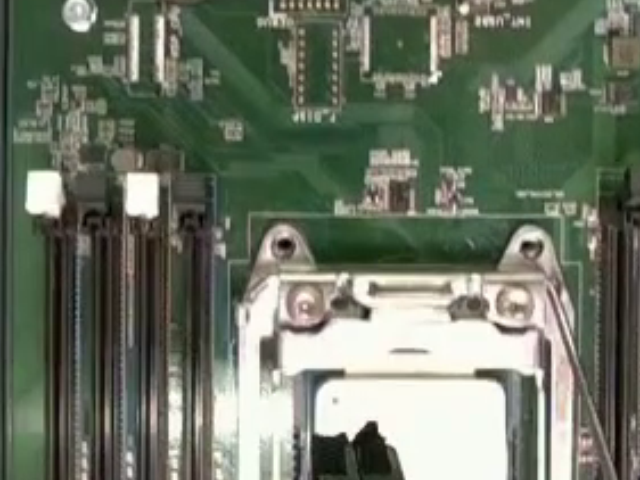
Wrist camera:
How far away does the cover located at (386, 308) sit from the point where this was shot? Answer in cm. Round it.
20cm

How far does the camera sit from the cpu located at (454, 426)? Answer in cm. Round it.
20cm

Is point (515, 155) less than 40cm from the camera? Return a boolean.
true

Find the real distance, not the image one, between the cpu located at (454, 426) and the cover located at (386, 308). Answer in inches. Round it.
1in

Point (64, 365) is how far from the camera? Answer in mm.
203mm

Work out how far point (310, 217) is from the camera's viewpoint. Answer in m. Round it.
0.20m

